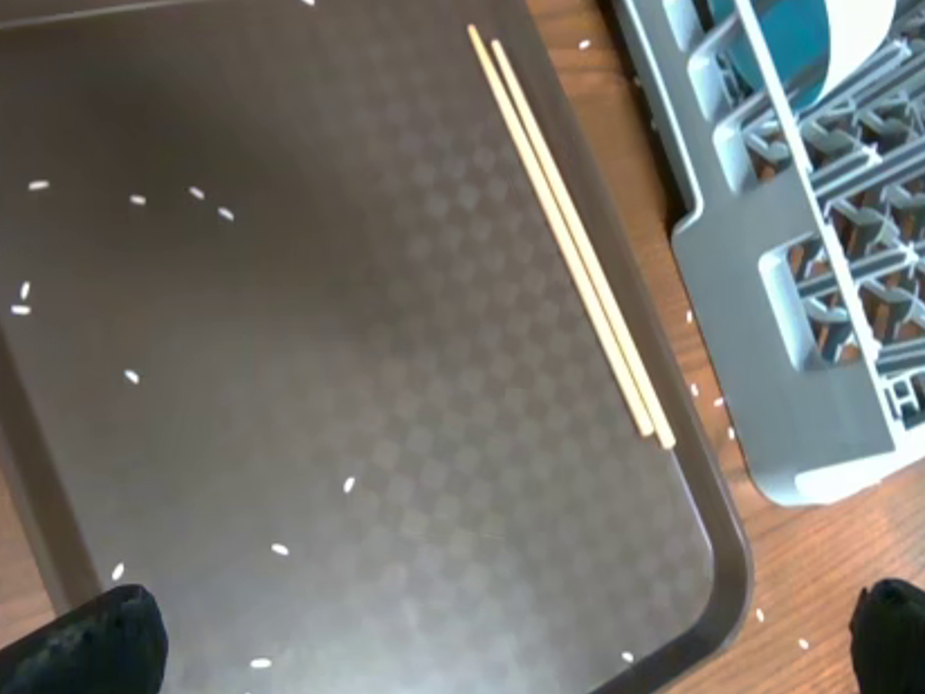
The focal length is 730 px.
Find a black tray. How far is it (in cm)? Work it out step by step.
Pixel: (353, 338)
Endpoints: (3, 463), (620, 229)
Size in pixels = sqrt((620 - 3)**2 + (463 - 229)**2) = 660 px
Actual size ~ 30.4 cm
Depth = focal length * actual size / size in pixels = 730 * 30.4 / 660 = 33.6 cm
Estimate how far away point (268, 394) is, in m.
0.326
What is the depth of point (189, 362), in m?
0.316
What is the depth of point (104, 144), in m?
0.319
